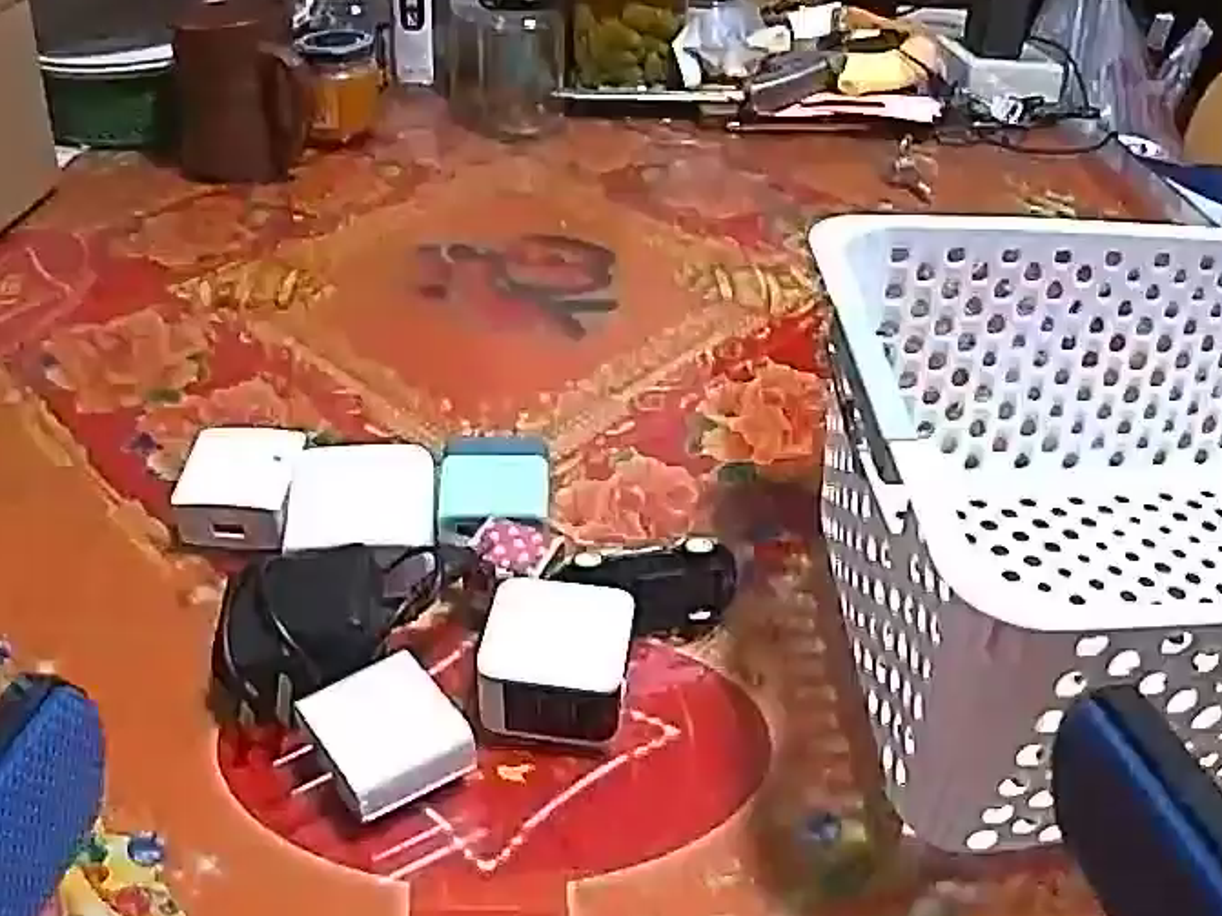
Work out the camera-relative left/right, up/down and forward/back move that takes the teal charger at [496, 485] to the spot where the white cube charger at [550, 658] is. Answer in cm. Right by 2.2 centimeters, down by 4.6 centimeters and back by 7.9 centimeters
To sit in the horizontal centre of the image, should the white plug adapter move right or left? Right
Considering only width, is the white cube charger at [550, 658] too wide to pass between fingers opened to 6.9 centimeters? No
When the white plug adapter is moved to the teal charger at [496, 485], is the motion up or down in the image? Up
